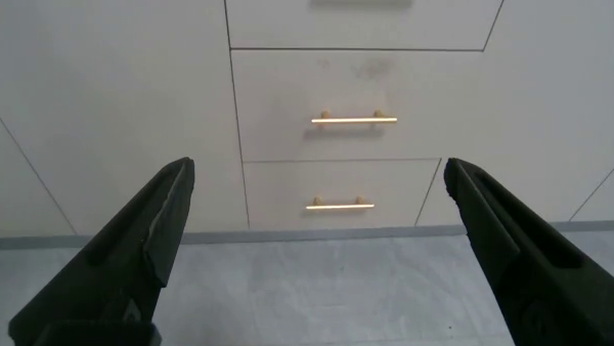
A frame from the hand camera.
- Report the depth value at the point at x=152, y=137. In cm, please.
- Approximately 54.9 cm.
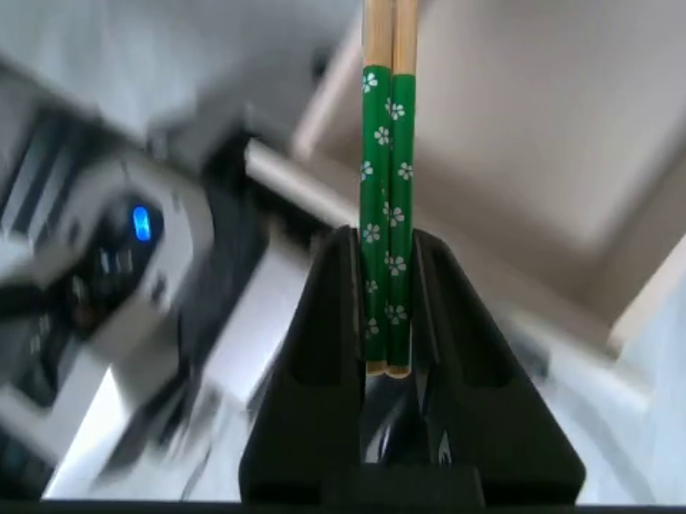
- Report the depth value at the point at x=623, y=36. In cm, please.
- Approximately 46.8 cm.
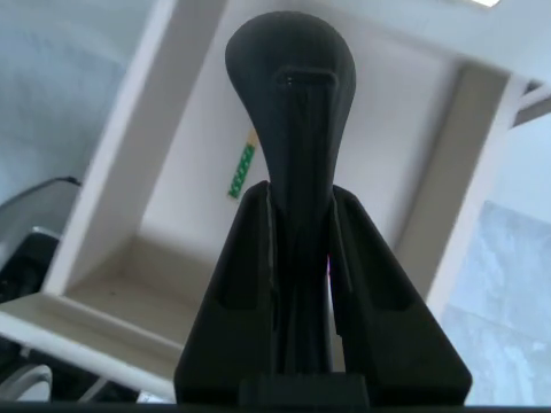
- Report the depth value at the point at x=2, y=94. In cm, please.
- Approximately 83.9 cm.
